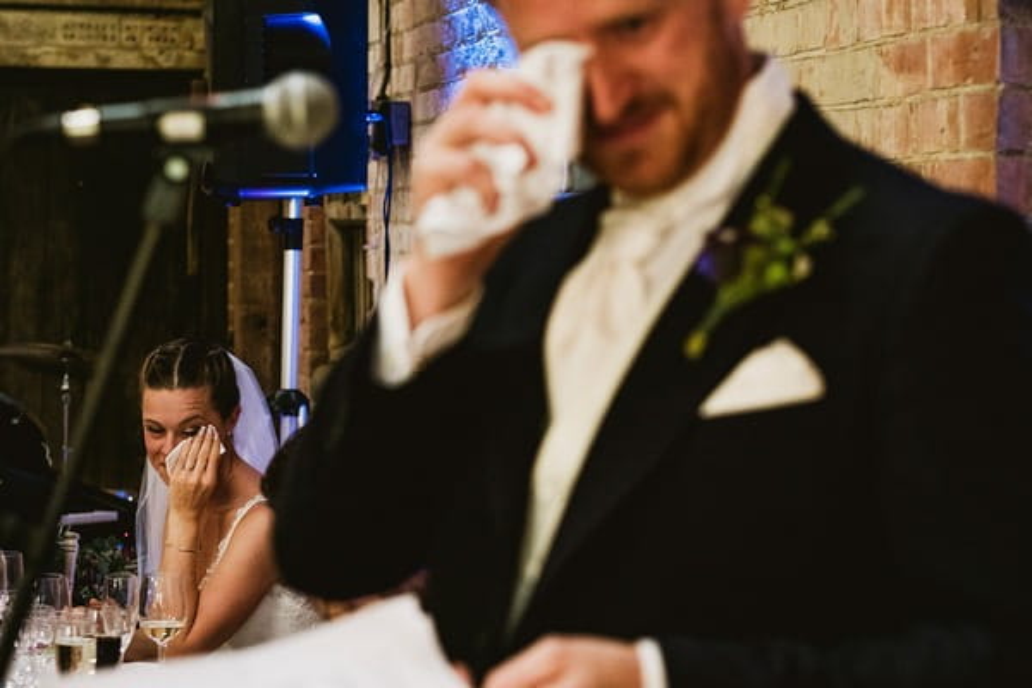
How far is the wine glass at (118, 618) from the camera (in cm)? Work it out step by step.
Edge pixels: (119, 571), (111, 665)
Actual size across the view ≈ 17.1 cm
Size in the image = √((119 - 111)² + (665 - 571)²) = 94 px
Focal length ≈ 1820 px
Depth = focal length × actual size / size in the image = 1820 × 17.1 / 94 = 331.1 cm
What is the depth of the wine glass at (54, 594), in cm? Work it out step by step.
Edge pixels: (54, 572), (54, 610)
Actual size across the view ≈ 7.0 cm
Size in the image = 610 - 572 = 38 px
Depth = focal length × actual size / size in the image = 1820 × 7.0 / 38 = 335.3 cm
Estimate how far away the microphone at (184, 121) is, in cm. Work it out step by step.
Edge pixels: (21, 125), (336, 125)
Actual size across the view ≈ 24.5 cm
Size in the image = 336 - 21 = 315 px
Depth = focal length × actual size / size in the image = 1820 × 24.5 / 315 = 141.6 cm
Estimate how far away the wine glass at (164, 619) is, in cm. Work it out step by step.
Edge pixels: (144, 578), (173, 638)
Actual size across the view ≈ 12.1 cm
Size in the image = √((173 - 144)² + (638 - 578)²) = 67 px
Depth = focal length × actual size / size in the image = 1820 × 12.1 / 67 = 328.7 cm
